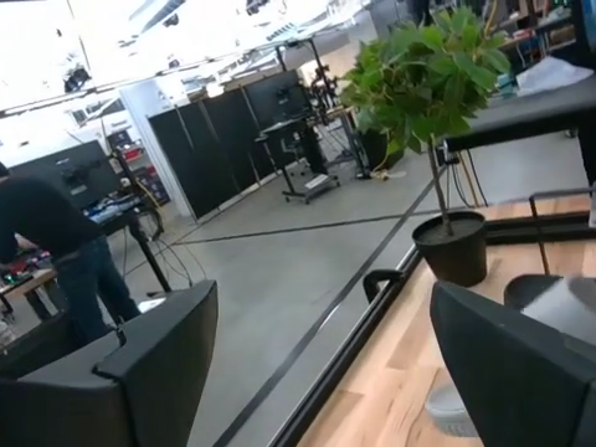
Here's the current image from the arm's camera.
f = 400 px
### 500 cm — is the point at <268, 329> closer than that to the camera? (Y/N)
Y.

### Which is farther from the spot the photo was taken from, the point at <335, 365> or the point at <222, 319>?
point at <222, 319>

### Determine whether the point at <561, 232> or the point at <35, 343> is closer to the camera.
point at <561, 232>

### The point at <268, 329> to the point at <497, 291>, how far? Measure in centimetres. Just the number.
237

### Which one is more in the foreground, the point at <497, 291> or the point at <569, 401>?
point at <569, 401>

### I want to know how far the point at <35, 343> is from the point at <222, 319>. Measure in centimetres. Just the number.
132

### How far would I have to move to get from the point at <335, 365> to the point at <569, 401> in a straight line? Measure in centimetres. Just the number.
57

